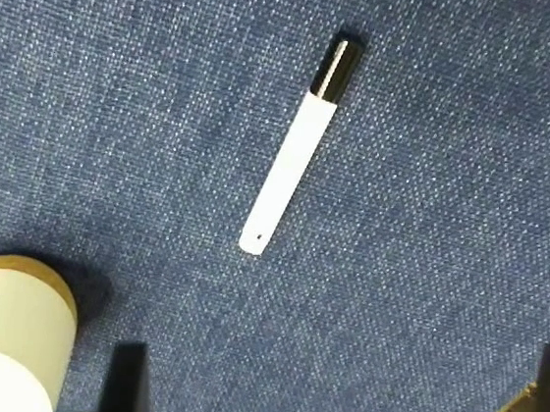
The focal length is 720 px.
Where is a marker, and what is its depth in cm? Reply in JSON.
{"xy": [322, 95], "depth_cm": 40.0}
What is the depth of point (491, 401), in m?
0.532
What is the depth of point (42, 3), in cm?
38.7
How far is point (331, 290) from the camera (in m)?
0.480
